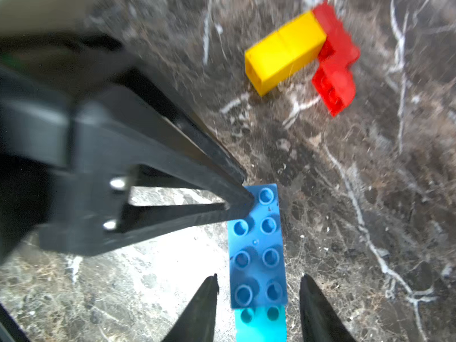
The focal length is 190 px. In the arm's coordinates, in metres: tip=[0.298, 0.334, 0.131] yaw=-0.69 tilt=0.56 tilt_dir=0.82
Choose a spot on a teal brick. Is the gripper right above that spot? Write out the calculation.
Teal brick: pixel (261, 325)
Spot straight below the gripper: (255, 278)
Gap right in the image ≈ 0.003 m
Gap up in the image ≈ -0.022 m
Image right, in the arm's axes = (cos(yaw), sin(yaw)) = (cos(-0.69), sin(-0.69)) = (0.771, -0.637)
Image up, in the arm's axes = (-sin(yaw), cos(yaw)) = (0.637, 0.771)
Move = gap right · image right + gap up · image up = 0.003 · (0.771, -0.637) + (-0.022) · (0.637, 0.771) = (-0.012, -0.019) m
New position = tip + move = (0.298, 0.334) + (-0.012, -0.019) = (0.286, 0.315) m
Distance to move = √((-0.012)² + (-0.019)²) = 0.022 m
Lined up (within 0.02 m)? 0.022 ≥ 0.02, so no
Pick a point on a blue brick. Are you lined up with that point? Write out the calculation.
Blue brick: pixel (256, 245)
Spot straight below the gripper: (255, 278)
Gap right in the image ≈ 0.000 m
Gap up in the image ≈ 0.016 m
Image right, in the arm's axes = (cos(yaw), sin(yaw)) = (cos(-0.69), sin(-0.69)) = (0.771, -0.637)
Image up, in the arm's axes = (-sin(yaw), cos(yaw)) = (0.637, 0.771)
Move = gap right · image right + gap up · image up = 0.000 · (0.771, -0.637) + 0.016 · (0.637, 0.771) = (0.010, 0.012) m
New position = tip + move = (0.298, 0.334) + (0.010, 0.012) = (0.308, 0.346) m
Distance to move = √(0.010² + 0.012²) = 0.016 m
Lined up (within 0.02 m)? 0.016 < 0.02, so yes
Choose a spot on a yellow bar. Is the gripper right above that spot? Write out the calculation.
Yellow bar: pixel (283, 53)
Spot straight below the gripper: (255, 278)
Gap right in the image ≈ 0.028 m
Gap up in the image ≈ 0.171 m
Image right, in the arm's axes = (cos(yaw), sin(yaw)) = (cos(-0.69), sin(-0.69)) = (0.771, -0.637)
Image up, in the arm's axes = (-sin(yaw), cos(yaw)) = (0.637, 0.771)
Move = gap right · image right + gap up · image up = 0.028 · (0.771, -0.637) + 0.171 · (0.637, 0.771) = (0.131, 0.114) m
New position = tip + move = (0.298, 0.334) + (0.131, 0.114) = (0.429, 0.448) m
Distance to move = √(0.131² + 0.114²) = 0.174 m
Lined up (within 0.02 m)? 0.174 ≥ 0.02, so no
